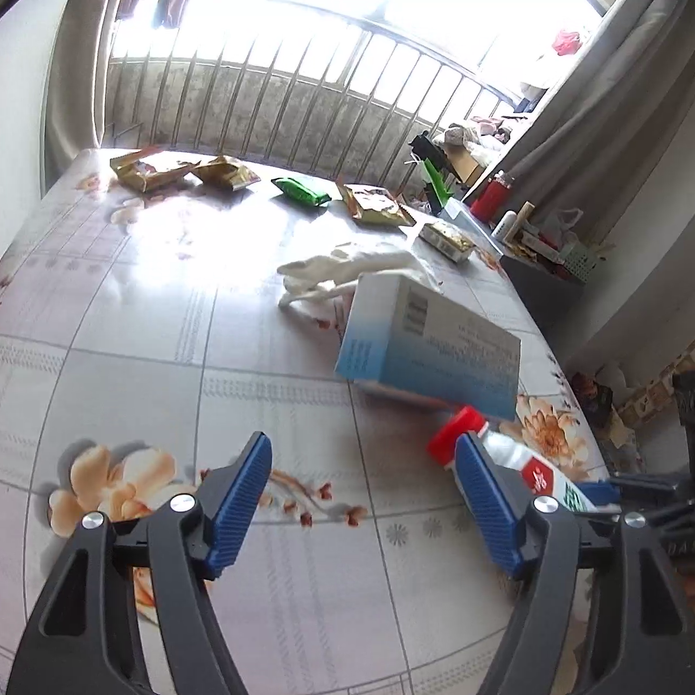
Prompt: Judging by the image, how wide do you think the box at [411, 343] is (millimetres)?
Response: 71 mm

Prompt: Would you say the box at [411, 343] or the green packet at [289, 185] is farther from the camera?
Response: the green packet

